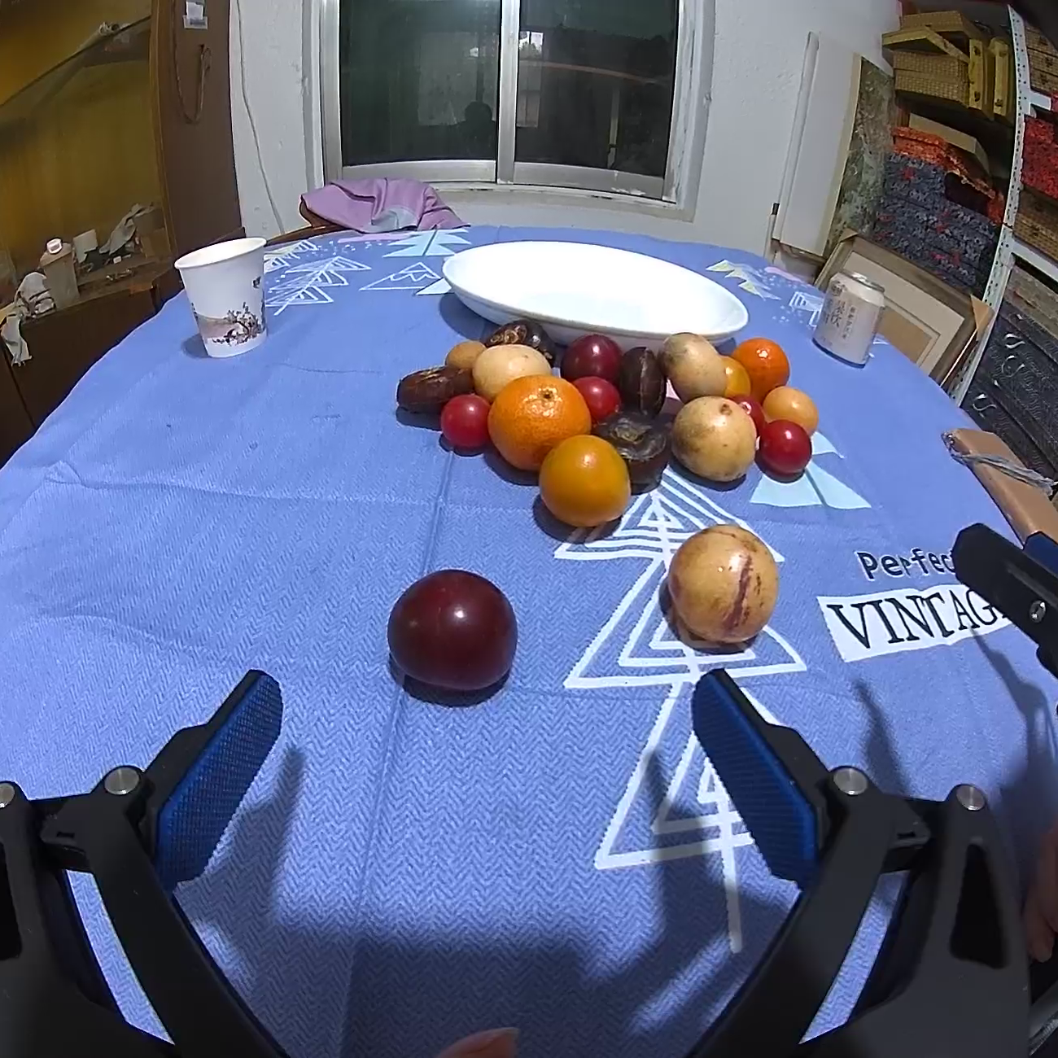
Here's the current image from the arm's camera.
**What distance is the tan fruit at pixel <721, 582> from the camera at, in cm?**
Roughly 15.5 centimetres

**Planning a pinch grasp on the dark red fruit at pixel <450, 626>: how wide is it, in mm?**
Roughly 37 millimetres

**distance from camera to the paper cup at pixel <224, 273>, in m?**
Roughly 0.286 metres

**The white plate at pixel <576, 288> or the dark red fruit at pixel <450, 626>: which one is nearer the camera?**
The dark red fruit

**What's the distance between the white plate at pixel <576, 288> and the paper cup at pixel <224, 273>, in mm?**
Roughly 308 millimetres

